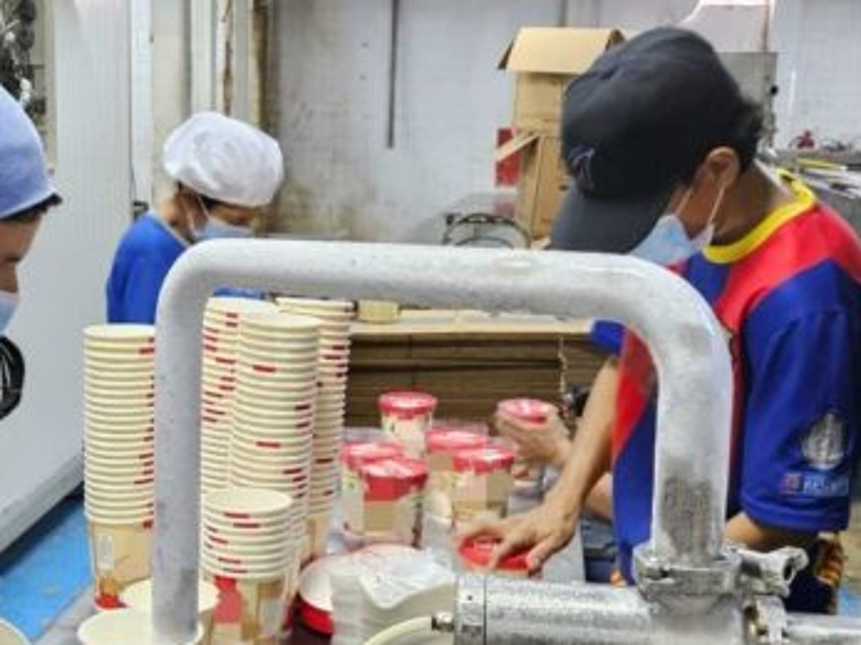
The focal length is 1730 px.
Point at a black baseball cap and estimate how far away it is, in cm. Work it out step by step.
Position in the image: (641, 135)
Endpoints: (569, 249), (700, 38)
Size in the image = sqrt((700 - 569)^2 + (249 - 38)^2) = 248 px
Real size ≈ 25.3 cm
Depth = focal length * real size / size in the image = 1730 * 25.3 / 248 = 176.5 cm
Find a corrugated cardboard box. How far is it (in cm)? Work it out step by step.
Position in the image: (544, 112)
Endpoints: (527, 229), (559, 28)
Size in the image = sqrt((559 - 527)^2 + (229 - 28)^2) = 204 px
Real size ≈ 51.1 cm
Depth = focal length * real size / size in the image = 1730 * 51.1 / 204 = 433.3 cm
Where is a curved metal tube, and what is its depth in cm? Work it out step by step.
Position in the image: (452, 286)
Endpoints: (160, 370), (730, 365)
Size in the image = sqrt((730 - 160)^2 + (370 - 365)^2) = 570 px
Real size ≈ 42.8 cm
Depth = focal length * real size / size in the image = 1730 * 42.8 / 570 = 129.9 cm
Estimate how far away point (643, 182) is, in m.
1.766
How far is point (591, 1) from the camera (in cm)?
575.3
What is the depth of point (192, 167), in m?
2.702
